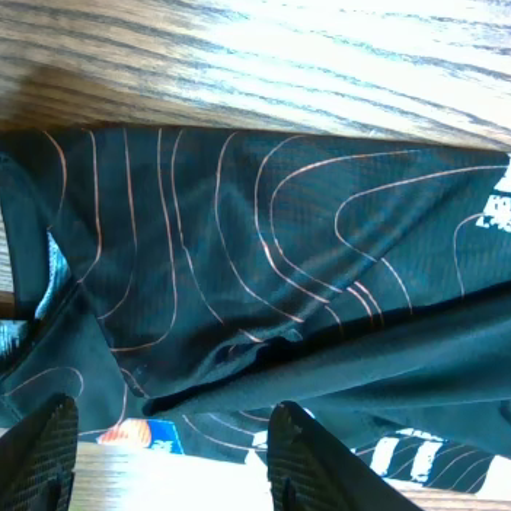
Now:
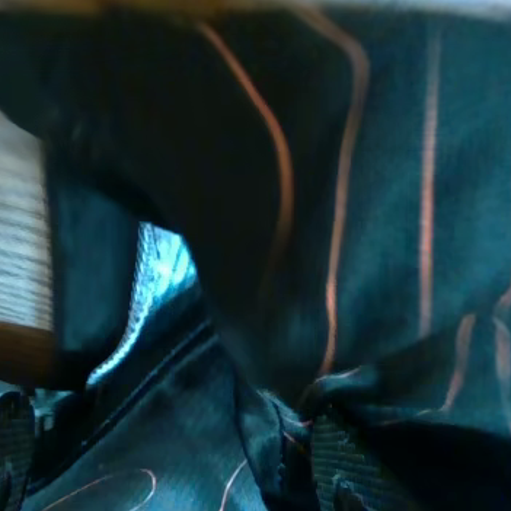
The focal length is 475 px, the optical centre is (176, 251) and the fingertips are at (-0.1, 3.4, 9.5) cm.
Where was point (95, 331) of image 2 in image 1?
[35, 289]
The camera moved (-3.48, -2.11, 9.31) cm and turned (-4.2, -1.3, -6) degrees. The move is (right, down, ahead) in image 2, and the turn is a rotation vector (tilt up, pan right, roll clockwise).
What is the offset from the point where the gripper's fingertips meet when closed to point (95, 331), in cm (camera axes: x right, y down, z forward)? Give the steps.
Same point in image 1: (35, 289)
Lens distortion: small
Corrected for the turn = (35, 289) rotated by (4.2, 1.3, 6) degrees = (46, 240)
Parallax in y = 240 - 331 = -91 px
Pixels from centre = 240 - 251 = -11 px
Depth = (focal length · move down - pixels from centre · move ahead) / parallax = (475 · (-2.11) - (-11) · 9.31) / (-91) = (-1002.25 - (-102.41)) / (-91) = -899.84 / (-91) = 9.9 cm
Right of the camera = (x - centre x) · depth / focal length = (95 - 176) · 9.9 / 475 = -1.7 cm
Down from the camera = (y - centre y) · depth / focal length = (331 - 251) · 9.9 / 475 = 1.7 cm
Offset = (right, down, depth) - fingertips = (-1.7, 1.7, 9.9) - (-0.1, 3.4, 9.5) = (-1.6, -1.7, 0.4) cm
Would the fingertips close on that exact spot? maybe
